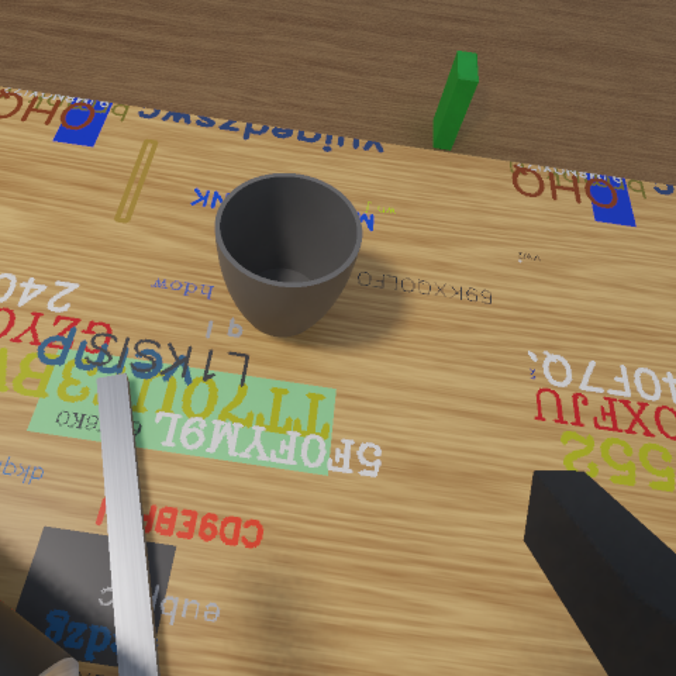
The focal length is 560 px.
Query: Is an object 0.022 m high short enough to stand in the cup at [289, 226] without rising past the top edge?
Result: yes
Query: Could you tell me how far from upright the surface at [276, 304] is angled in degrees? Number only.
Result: 4
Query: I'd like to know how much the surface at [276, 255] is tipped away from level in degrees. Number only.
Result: 72
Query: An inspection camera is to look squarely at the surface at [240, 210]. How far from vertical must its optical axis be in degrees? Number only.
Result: 87
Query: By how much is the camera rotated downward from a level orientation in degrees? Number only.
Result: 59
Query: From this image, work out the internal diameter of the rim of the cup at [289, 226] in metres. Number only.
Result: 0.051
